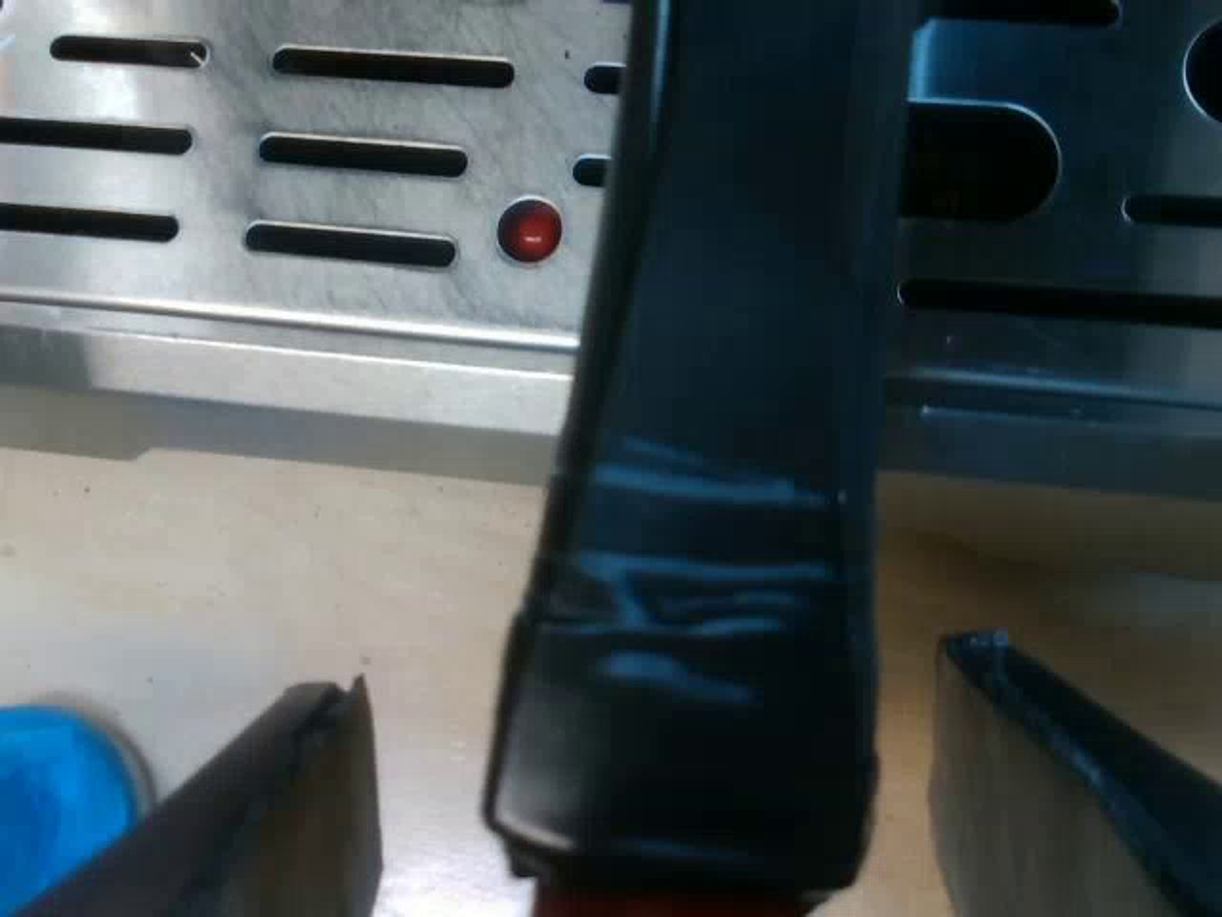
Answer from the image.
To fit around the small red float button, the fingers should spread 11mm.
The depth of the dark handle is 79mm.
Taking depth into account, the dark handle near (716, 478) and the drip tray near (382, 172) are 140mm apart.
